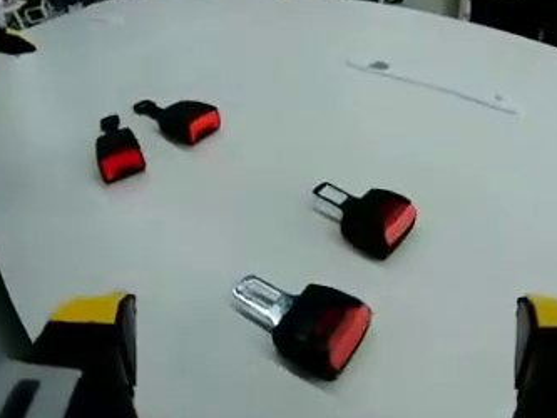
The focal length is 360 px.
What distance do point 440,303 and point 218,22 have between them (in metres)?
0.87

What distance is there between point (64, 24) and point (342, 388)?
5.000 feet

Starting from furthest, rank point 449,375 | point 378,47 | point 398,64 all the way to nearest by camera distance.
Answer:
point 378,47, point 398,64, point 449,375

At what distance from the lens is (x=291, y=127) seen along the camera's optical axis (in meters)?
0.41

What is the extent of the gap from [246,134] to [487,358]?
1.092 ft

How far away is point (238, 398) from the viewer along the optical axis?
0.19 m

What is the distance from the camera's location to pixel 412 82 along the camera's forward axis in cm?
50.4

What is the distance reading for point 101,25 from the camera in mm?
943

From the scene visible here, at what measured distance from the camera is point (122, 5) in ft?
4.02

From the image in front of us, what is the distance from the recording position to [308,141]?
386 millimetres

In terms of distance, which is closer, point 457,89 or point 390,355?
point 390,355

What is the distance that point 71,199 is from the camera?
1.060 ft

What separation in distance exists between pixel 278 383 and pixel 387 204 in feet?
0.51

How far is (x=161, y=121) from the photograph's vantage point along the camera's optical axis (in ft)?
1.32

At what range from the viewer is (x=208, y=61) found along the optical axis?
0.60 metres

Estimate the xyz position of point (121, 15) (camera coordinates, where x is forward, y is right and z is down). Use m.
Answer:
(1.037, -0.586, -0.657)

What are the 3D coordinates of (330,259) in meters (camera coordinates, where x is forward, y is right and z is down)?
(0.265, 0.039, 0.039)

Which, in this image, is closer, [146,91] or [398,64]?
[146,91]

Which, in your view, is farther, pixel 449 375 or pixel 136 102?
pixel 136 102

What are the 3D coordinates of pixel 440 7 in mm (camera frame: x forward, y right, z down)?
(2718, 1549, -1894)

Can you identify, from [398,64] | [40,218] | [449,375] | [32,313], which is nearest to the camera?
[449,375]

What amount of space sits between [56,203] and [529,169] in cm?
51.9

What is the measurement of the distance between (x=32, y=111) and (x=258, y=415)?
0.58 m
